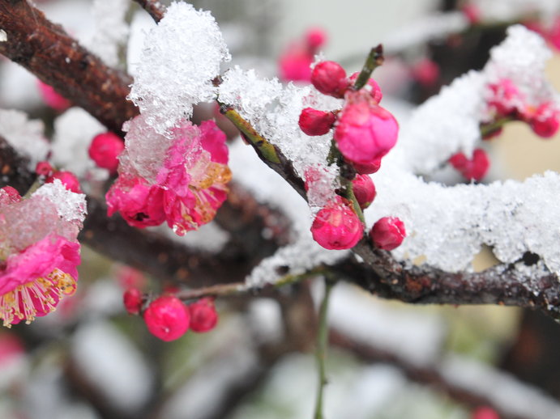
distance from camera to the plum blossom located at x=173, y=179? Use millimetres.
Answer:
approx. 147 mm
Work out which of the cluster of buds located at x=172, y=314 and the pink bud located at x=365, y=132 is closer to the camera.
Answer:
the pink bud
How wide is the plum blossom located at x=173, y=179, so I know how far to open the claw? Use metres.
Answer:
approx. 0.024 m
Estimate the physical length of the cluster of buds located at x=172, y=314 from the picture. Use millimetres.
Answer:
approx. 21 mm
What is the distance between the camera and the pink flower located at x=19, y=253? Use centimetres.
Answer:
approx. 14.2 cm
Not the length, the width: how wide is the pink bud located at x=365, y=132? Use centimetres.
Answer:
approx. 1.1 cm
